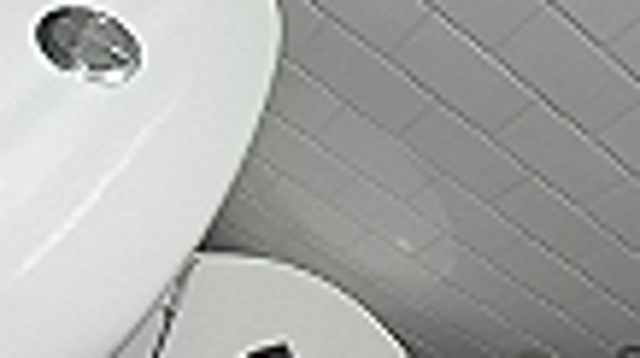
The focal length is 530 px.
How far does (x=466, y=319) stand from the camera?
0.86 meters

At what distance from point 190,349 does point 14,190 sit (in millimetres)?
479

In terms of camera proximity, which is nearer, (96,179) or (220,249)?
(96,179)

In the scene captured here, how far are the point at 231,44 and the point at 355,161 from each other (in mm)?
317

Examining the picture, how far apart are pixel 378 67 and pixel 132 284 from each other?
0.39 meters

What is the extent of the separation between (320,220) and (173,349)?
10.11 inches

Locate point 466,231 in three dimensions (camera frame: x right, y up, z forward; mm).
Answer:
(201, -72, 713)

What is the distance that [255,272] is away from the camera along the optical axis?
2.474 ft

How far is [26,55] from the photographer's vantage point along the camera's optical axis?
291mm

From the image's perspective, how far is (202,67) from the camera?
0.36m

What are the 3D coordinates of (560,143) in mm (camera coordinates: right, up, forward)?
(272, 40, 579)

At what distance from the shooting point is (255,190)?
2.512 feet

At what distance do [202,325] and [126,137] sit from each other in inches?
17.95

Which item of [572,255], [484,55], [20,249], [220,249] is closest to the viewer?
[20,249]

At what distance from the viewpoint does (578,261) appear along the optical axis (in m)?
0.70

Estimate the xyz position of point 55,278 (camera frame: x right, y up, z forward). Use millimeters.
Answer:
(-119, -45, 247)

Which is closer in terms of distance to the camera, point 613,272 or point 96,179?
point 96,179

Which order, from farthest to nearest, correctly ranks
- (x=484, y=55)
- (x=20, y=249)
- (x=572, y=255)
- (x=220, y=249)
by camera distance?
(x=220, y=249), (x=572, y=255), (x=484, y=55), (x=20, y=249)

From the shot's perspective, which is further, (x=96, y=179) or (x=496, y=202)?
(x=496, y=202)

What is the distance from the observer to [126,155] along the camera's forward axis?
0.29 meters

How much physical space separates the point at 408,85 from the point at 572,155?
8.13 inches

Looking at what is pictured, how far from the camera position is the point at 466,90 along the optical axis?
0.56m

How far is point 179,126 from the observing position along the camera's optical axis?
324 mm
